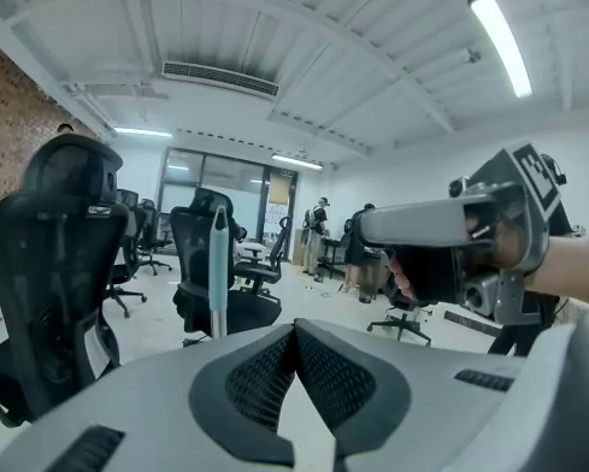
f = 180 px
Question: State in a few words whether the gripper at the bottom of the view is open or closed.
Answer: Closed, tips touching

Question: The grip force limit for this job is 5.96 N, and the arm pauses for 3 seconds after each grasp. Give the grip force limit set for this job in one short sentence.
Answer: The grip force limit is 5.96 N.

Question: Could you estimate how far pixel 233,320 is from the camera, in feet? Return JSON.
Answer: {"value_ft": 2.8}

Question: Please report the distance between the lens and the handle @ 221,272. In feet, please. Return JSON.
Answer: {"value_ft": 0.7}

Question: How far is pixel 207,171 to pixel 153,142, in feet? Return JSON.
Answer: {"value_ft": 4.7}

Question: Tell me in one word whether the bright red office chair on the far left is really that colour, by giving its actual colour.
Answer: Black

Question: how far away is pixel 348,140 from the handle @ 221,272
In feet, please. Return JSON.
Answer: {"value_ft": 12.7}

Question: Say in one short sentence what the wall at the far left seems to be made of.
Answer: The wall at the far left seems to be made of brick.

